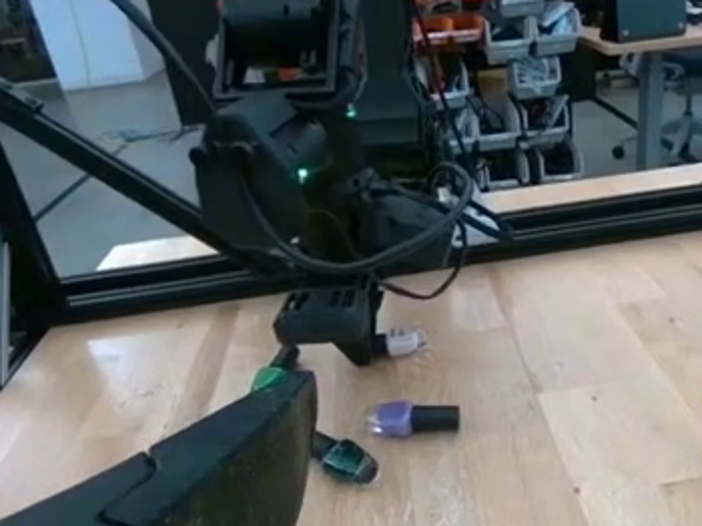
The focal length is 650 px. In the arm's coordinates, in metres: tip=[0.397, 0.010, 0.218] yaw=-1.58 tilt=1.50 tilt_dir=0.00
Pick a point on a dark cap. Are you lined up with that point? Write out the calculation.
Dark cap: pixel (432, 416)
Going straight down, the gripper lands: below the picture
Offset right in the picture ≈ -0.043 m
Offset up in the picture ≈ 0.256 m
Picture right, in the arm's axes = (cos(yaw), sin(yaw)) = (cos(-1.58), sin(-1.58)) = (-0.009, -1.000)
Picture up, in the arm's axes = (-sin(yaw), cos(yaw)) = (1.000, -0.009)
Move = offset right · picture right + offset up · picture up = -0.043 · (-0.009, -1.000) + 0.256 · (1.000, -0.009) = (0.256, 0.041) m
Target = tip + move = (0.397, 0.010) + (0.256, 0.041) = (0.653, 0.051) m
Length of the move = √(0.256² + 0.041²) = 0.259 m
Lined up (within 0.02 m)? 0.259 ≥ 0.02, so no
